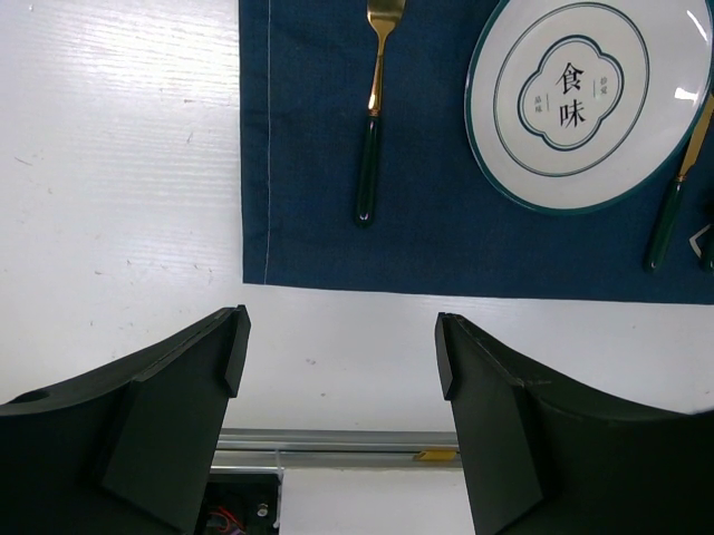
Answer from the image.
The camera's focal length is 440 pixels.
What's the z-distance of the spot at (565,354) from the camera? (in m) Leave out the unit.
0.426

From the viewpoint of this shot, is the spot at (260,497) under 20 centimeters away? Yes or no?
No.

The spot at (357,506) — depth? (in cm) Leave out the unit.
48.3

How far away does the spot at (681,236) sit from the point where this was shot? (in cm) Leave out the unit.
37.9

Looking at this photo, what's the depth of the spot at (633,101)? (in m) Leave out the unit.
0.323

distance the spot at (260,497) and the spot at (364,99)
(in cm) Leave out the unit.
40.4

